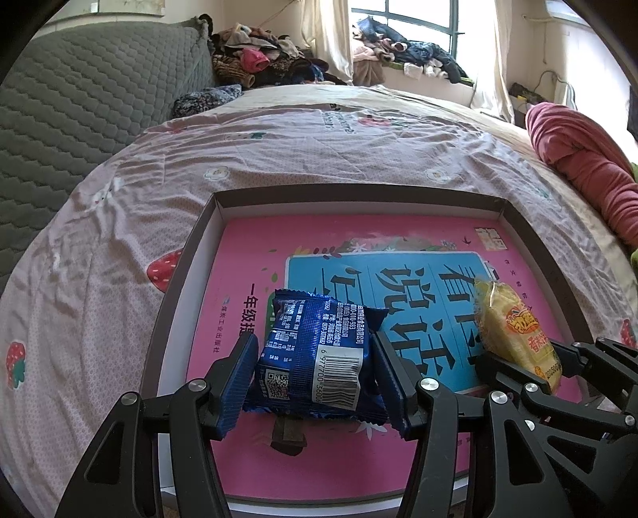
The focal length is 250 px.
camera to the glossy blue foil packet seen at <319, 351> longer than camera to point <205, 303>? No
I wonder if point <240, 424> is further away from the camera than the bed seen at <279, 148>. No
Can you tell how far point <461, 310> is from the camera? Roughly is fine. 150 mm
